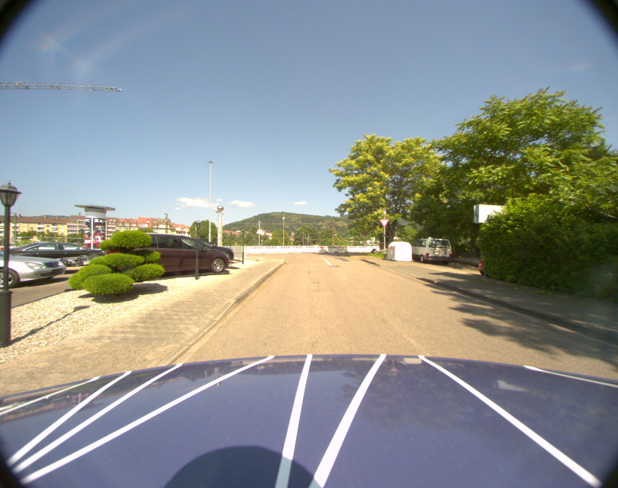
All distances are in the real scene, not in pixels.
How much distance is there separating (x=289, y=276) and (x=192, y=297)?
523cm

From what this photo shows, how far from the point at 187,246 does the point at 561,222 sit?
547 inches

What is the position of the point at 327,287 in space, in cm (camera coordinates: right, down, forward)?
(64, 153, 817)

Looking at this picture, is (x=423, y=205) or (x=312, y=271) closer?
(x=312, y=271)

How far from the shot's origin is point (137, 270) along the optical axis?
532cm

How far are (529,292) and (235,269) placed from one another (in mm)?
12336

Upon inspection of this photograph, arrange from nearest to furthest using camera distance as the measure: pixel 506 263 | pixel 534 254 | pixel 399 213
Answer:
pixel 534 254, pixel 506 263, pixel 399 213

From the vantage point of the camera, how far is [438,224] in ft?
52.9

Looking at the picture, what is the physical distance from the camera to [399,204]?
83.1 feet

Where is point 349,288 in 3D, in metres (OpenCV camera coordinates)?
(1.42, 1.53, 7.83)

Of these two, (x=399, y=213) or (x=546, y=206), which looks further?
(x=399, y=213)

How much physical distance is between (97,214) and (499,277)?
26.5m

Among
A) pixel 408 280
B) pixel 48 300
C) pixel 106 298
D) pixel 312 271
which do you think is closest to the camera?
pixel 106 298

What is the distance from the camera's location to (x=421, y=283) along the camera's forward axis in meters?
9.10

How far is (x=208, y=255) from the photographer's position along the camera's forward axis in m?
9.19

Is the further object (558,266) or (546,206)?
(546,206)

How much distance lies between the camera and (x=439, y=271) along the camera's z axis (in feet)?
42.5

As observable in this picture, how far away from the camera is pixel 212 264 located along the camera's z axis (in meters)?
9.37

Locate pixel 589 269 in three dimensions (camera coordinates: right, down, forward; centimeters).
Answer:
(681, 57, 528)

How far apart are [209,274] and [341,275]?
6282mm

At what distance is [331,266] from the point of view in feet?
48.7

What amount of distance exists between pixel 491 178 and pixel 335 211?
1675 cm

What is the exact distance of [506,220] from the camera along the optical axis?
24.5 feet
